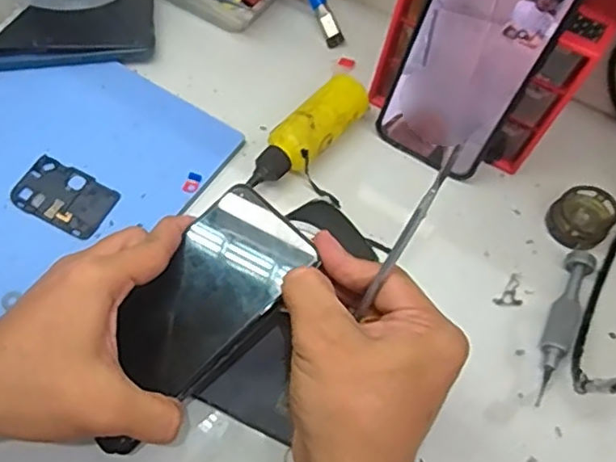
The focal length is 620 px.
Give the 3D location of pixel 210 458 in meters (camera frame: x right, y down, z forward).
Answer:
(-0.057, 0.132, 0.357)

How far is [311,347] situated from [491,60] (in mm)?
224

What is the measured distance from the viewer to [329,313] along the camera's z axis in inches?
11.64

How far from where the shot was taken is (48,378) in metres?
0.27

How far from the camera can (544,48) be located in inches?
15.15

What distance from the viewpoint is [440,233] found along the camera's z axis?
45.3cm

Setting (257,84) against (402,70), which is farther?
(257,84)

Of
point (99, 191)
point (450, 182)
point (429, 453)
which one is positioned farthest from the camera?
point (450, 182)

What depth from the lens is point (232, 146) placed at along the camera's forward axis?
1.495ft

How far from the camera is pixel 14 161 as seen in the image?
42.3 centimetres

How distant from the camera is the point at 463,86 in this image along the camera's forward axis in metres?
0.43

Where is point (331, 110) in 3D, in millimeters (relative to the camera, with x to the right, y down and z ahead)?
(15, -86, 452)

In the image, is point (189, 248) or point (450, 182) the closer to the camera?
point (189, 248)

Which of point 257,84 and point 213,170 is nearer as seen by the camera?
point 213,170

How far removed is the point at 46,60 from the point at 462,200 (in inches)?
13.16

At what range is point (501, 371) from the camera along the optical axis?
411 mm

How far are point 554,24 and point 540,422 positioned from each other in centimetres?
23.1

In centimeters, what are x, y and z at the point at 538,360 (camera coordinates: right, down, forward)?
(14.0, 8.1, 41.4)

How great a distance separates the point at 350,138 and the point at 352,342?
0.23 meters

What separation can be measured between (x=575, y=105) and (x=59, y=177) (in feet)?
1.33

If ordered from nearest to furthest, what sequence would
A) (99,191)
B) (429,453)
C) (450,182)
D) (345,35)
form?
(429,453), (99,191), (450,182), (345,35)

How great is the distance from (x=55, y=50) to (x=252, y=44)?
0.536ft

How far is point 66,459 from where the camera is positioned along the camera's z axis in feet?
1.14
